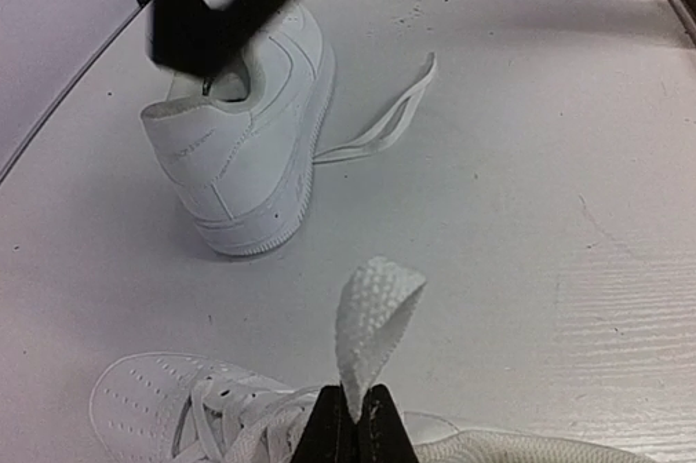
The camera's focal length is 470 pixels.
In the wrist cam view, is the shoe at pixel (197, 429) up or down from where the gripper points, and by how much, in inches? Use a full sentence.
In the wrist view, the vertical jog that puts the tool tip in line with the shoe at pixel (197, 429) is 2.8 in down.
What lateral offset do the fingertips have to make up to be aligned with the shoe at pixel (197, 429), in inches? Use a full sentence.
The TCP must translate sideways to align with the shoe at pixel (197, 429), by 2.5 in left.
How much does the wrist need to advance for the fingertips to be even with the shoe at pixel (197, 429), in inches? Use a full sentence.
Projected onto the approach axis, the distance from the fingertips to the shoe at pixel (197, 429) comes to 1.3 in.
